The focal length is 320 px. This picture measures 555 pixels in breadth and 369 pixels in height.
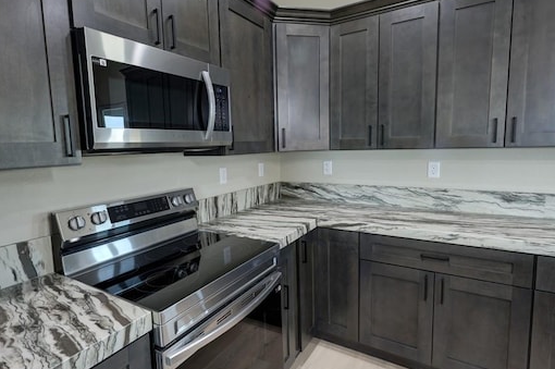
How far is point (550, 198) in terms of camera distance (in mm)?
2027

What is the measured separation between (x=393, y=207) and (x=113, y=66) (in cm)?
205

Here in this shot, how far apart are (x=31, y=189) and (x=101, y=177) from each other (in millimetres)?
296

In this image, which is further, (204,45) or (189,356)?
(204,45)

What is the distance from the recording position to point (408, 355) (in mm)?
1968

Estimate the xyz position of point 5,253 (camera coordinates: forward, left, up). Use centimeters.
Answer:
(111, 98, -25)

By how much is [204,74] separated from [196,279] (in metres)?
0.90

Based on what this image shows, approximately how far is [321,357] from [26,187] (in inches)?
76.2

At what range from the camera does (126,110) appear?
116 centimetres

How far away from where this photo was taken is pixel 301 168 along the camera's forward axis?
9.23 ft

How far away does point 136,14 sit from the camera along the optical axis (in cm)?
122

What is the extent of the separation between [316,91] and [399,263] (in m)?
1.26

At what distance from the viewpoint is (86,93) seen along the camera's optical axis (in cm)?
103

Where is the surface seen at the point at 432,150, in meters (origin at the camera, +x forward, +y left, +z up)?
(2.31, -1.08, 0.24)

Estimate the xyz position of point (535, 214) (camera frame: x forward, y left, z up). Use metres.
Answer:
(2.08, -1.58, -0.19)

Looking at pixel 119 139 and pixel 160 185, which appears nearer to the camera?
pixel 119 139

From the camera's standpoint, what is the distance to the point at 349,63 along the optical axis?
2.24 metres

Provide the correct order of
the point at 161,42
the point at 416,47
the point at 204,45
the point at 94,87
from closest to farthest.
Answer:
the point at 94,87, the point at 161,42, the point at 204,45, the point at 416,47

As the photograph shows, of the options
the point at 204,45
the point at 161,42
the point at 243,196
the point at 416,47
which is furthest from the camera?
the point at 243,196

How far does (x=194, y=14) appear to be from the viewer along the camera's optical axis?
1.49 metres

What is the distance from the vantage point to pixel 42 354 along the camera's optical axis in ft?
2.47

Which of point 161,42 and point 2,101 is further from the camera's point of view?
point 161,42

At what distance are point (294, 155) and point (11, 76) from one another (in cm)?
216
